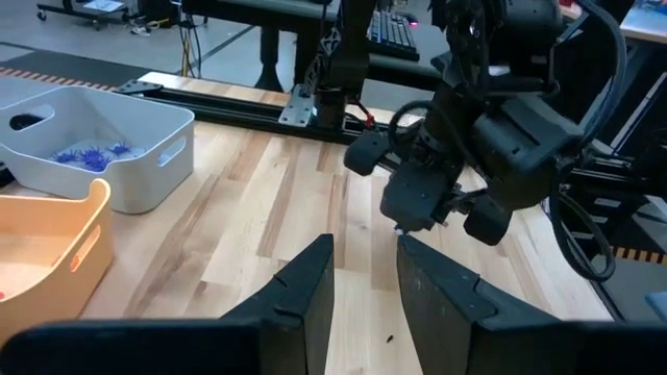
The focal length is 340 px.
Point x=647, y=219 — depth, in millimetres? 2087 mm.
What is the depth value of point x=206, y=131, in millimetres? 568 mm.
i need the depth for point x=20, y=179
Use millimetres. 393 mm.
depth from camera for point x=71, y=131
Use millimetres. 471 mm.
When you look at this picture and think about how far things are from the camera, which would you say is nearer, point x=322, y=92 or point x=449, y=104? Point x=449, y=104.
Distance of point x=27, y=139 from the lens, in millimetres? 417 mm.
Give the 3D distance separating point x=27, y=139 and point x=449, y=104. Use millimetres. 498 mm.
